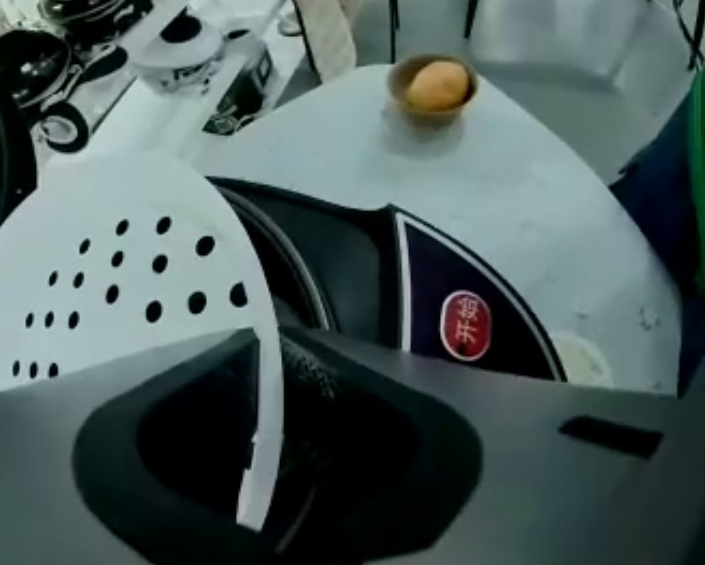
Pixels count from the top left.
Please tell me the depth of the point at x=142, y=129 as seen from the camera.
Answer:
Looks like 104.0 centimeters.
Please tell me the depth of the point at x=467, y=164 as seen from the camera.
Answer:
Looks like 39.1 centimeters.
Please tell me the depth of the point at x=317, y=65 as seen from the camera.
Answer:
Looks like 136.0 centimeters.
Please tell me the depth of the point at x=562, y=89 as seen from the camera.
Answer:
Looks like 126.4 centimeters.
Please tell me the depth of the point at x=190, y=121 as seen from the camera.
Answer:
Looks like 100.5 centimeters.
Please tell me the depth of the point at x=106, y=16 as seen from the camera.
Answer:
Looks like 55.8 centimeters.
